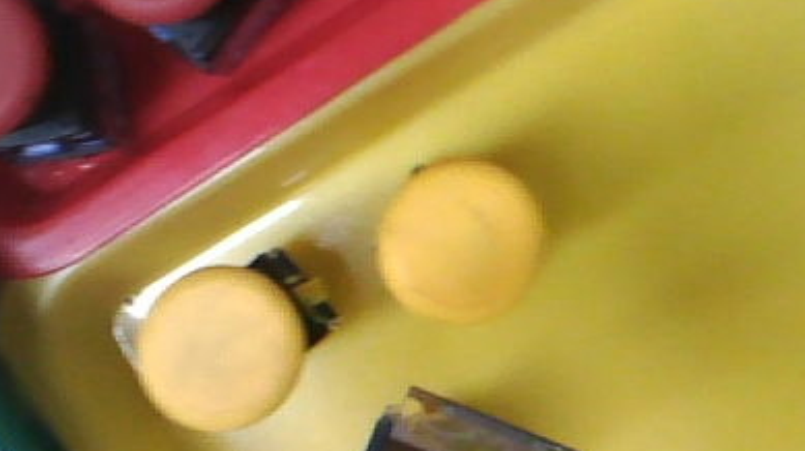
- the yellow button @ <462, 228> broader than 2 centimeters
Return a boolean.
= true
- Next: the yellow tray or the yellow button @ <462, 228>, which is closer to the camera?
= yellow button
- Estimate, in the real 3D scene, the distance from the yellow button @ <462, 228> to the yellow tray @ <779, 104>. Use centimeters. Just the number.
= 12.3
